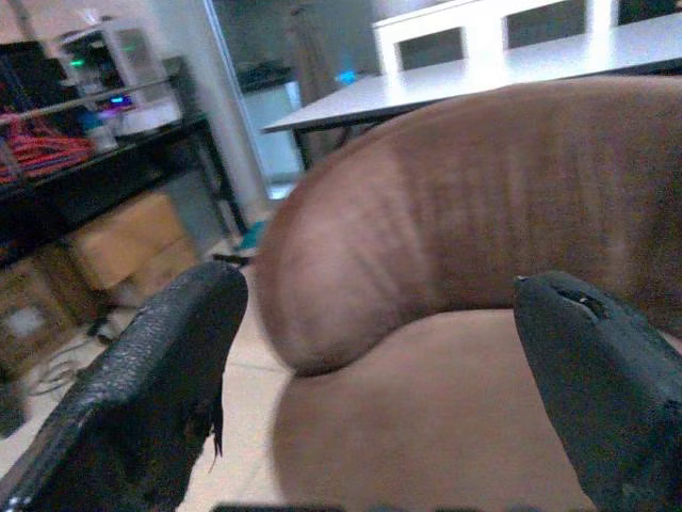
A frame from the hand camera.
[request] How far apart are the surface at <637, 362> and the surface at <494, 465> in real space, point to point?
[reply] Around 52.7 centimeters.
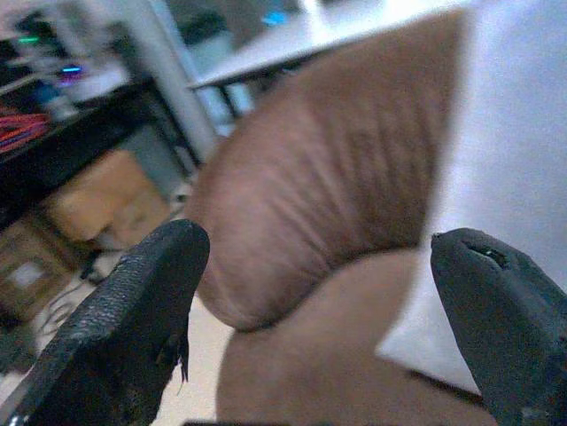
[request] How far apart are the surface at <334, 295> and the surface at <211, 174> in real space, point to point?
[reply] Around 31.4 centimeters.
